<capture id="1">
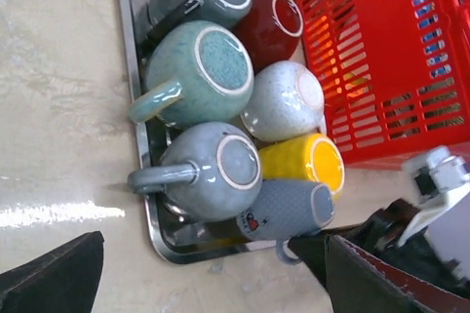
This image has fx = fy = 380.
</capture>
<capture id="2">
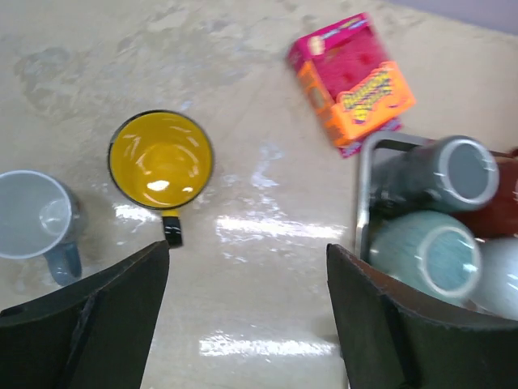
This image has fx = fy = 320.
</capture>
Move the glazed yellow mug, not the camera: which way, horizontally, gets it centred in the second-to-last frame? Left
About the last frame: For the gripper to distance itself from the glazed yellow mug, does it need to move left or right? Right
